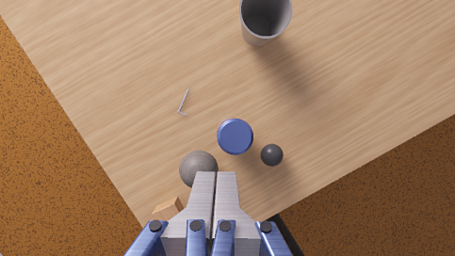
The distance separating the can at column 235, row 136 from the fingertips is 26.0 cm.
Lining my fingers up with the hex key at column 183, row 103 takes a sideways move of 9.1 cm left.
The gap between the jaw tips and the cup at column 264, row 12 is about 43.8 cm.
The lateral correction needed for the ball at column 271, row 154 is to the right.
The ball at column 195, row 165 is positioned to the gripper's left.
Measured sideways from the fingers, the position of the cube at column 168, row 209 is 11.4 cm left.
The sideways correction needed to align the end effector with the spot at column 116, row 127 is 21.6 cm left.
